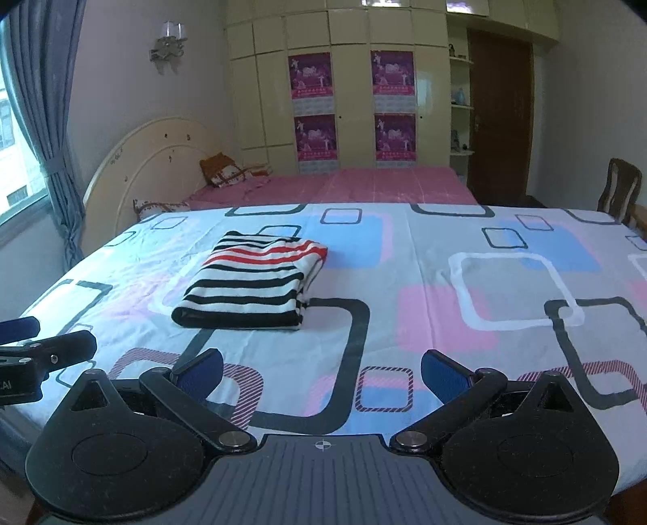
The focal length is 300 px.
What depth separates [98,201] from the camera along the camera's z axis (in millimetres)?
1055

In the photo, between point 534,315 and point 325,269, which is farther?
point 325,269

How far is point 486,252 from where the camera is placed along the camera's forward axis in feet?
1.868

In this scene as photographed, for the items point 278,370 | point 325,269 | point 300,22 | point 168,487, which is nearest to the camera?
point 168,487

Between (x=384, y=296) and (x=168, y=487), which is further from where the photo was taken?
(x=384, y=296)

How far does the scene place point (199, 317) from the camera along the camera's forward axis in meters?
0.412

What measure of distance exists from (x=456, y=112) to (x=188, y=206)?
8.505ft

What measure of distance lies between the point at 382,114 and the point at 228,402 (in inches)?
103.96

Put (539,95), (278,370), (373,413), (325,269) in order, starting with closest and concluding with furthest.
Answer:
(373,413)
(278,370)
(325,269)
(539,95)

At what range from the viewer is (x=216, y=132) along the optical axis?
212.6cm

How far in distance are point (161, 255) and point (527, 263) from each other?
0.808 m

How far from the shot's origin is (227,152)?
7.603 ft

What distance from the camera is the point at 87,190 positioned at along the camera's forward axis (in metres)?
0.997

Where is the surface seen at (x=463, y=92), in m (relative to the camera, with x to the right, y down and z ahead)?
(1.370, -1.880, 2.366)

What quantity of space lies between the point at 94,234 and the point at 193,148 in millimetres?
1045

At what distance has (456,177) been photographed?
1.856 m

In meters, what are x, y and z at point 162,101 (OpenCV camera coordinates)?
(-1.012, -1.113, 1.437)

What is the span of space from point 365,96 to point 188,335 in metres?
2.546

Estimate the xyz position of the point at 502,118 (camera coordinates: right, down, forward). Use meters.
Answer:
(1.854, -1.701, 2.451)

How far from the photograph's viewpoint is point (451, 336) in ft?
1.234

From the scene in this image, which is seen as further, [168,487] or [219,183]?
[219,183]

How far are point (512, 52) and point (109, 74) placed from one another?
3.507 metres

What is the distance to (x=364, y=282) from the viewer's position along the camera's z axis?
0.498 meters
